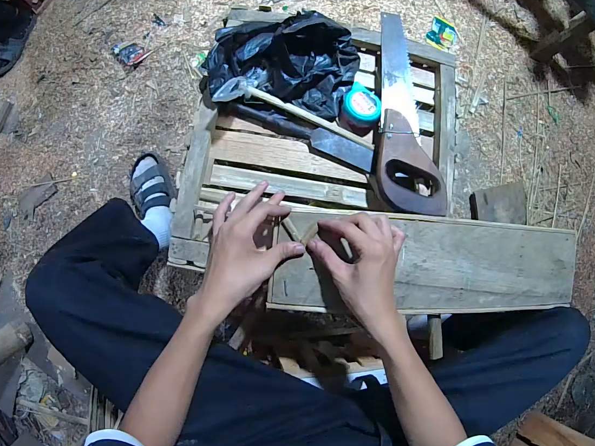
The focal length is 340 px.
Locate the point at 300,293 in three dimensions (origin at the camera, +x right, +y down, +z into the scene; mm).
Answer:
(4, 90, 422)

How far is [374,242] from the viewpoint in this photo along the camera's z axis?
0.363m

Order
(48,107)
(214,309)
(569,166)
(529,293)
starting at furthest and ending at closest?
(569,166) → (48,107) → (529,293) → (214,309)

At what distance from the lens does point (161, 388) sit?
312mm

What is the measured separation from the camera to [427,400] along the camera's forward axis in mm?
338

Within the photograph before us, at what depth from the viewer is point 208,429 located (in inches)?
15.28

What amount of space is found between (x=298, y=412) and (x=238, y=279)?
24.2 cm

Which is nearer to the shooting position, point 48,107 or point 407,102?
point 407,102

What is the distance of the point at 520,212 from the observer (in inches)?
33.79

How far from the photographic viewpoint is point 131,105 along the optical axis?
32.42 inches

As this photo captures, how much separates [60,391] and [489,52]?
1783 millimetres

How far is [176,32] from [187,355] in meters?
0.898

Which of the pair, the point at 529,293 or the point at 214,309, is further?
the point at 529,293

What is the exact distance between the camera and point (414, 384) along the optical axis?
34.3 centimetres

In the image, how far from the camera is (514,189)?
2.826ft

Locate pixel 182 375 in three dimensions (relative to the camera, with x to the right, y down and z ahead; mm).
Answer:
(-129, 169, 327)

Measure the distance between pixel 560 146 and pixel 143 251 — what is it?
136.2 cm

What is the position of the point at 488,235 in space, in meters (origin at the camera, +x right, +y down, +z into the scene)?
(0.270, 0.020, 0.419)

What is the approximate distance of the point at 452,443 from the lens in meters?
0.320

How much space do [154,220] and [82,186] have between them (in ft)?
1.019

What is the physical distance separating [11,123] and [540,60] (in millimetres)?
1935

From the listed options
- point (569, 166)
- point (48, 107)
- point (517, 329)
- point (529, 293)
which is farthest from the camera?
point (569, 166)

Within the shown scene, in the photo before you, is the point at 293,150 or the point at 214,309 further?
the point at 293,150
